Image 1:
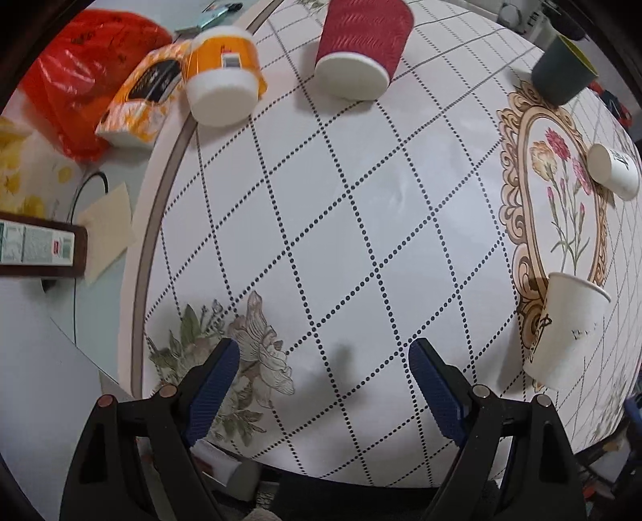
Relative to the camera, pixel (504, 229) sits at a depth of 17 centimeters.
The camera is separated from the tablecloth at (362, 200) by 19 centimeters.
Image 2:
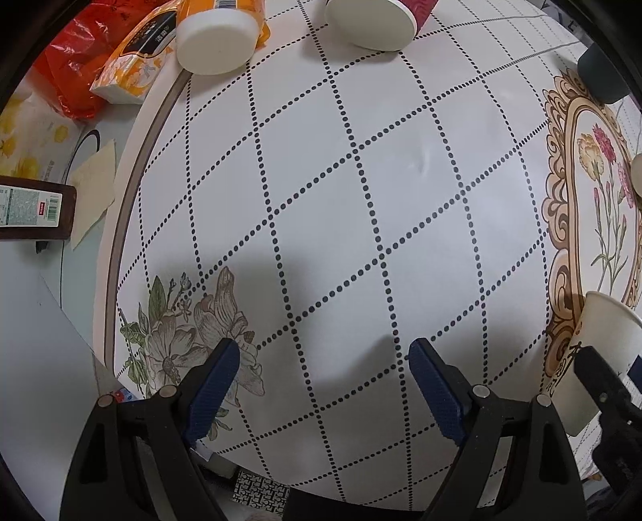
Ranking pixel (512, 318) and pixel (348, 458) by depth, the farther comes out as pixel (348, 458).
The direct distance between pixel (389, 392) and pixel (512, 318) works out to 10 centimeters.
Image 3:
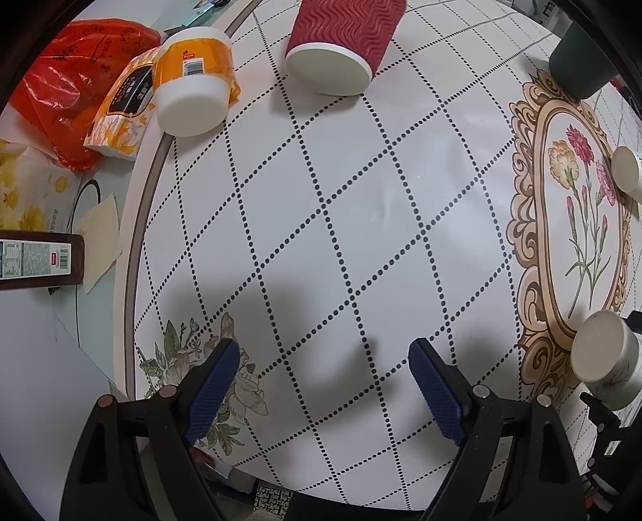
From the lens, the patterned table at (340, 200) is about 16 centimeters away.
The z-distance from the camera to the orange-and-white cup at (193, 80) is 12 centimeters.
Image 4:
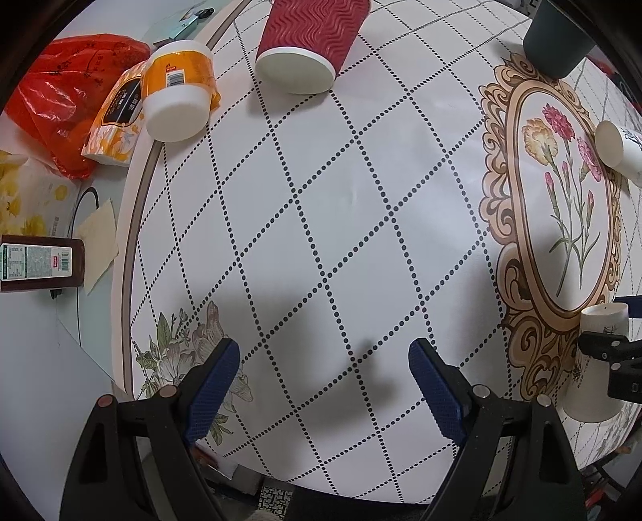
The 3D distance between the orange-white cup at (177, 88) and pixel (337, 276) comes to 20 centimeters.
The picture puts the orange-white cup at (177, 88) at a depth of 13 centimeters.
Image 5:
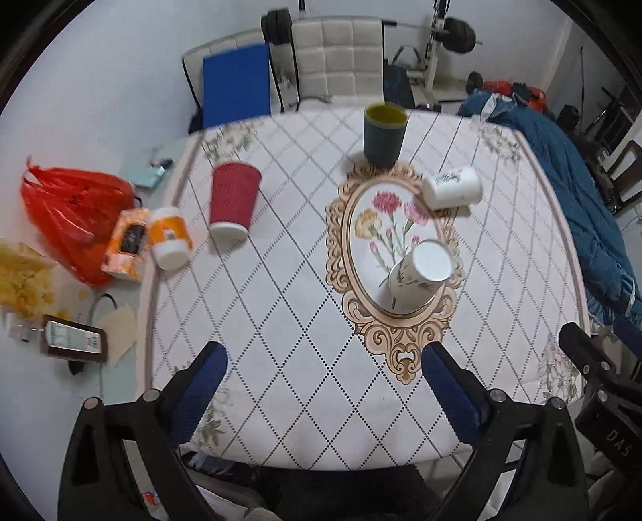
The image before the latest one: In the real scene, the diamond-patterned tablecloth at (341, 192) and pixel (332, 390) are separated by 15 centimeters, point to point.
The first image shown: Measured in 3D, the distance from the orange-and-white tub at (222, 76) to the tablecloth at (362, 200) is 16 centimeters.
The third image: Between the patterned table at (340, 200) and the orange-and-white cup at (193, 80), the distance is 15 centimeters.
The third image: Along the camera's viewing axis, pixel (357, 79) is 13 centimeters out.
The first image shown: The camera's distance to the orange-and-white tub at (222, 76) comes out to 14 centimeters.
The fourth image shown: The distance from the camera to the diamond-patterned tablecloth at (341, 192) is 17 centimeters.
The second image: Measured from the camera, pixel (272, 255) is 15 centimeters away.
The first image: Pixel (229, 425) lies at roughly 19 centimeters from the camera.
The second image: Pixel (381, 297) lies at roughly 14 centimeters from the camera.
